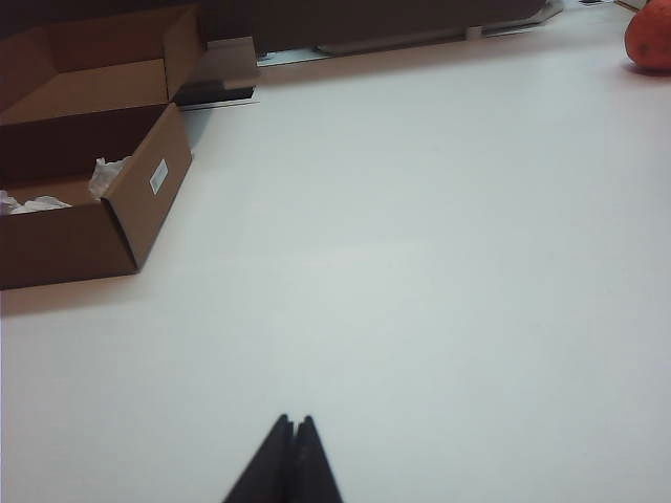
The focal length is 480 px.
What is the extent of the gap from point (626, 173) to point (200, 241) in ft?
1.106

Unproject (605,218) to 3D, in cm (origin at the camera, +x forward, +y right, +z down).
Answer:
(33.4, 18.4, -2.2)

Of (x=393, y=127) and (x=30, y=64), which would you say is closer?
(x=393, y=127)

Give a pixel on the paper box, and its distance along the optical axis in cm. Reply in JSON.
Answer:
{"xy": [116, 210], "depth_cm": 32.0}

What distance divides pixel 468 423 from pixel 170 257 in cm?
24.4

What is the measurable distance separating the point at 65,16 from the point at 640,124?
0.732 meters

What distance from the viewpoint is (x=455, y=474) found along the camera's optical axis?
206 millimetres

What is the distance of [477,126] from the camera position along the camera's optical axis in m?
0.476

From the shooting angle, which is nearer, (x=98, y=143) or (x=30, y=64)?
(x=98, y=143)

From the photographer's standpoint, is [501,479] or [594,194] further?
[594,194]

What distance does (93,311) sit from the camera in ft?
1.047

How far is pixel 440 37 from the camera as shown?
714mm

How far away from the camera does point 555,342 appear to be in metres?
0.255

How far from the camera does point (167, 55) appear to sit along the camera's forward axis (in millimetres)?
450

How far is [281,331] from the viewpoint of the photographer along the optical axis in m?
0.284

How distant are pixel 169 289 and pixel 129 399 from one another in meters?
0.089

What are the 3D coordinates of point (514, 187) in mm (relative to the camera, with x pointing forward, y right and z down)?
(380, 137, -50)

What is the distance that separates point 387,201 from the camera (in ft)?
1.263
